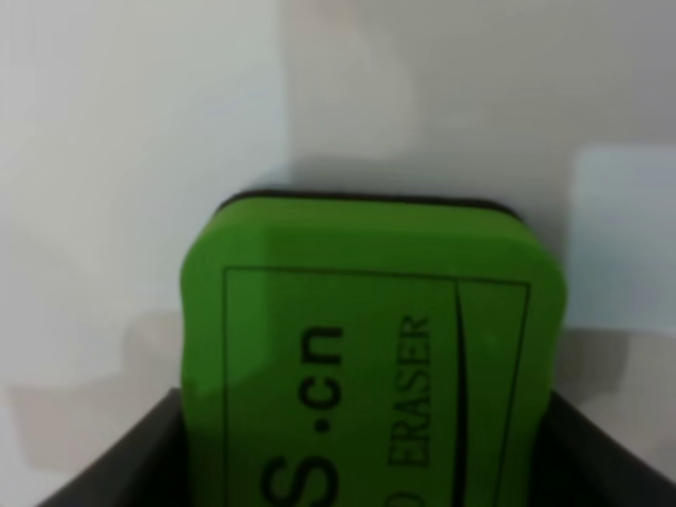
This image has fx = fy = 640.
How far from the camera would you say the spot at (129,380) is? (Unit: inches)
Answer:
Roughly 5.2in.
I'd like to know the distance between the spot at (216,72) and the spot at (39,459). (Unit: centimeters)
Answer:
Roughly 9.8cm.
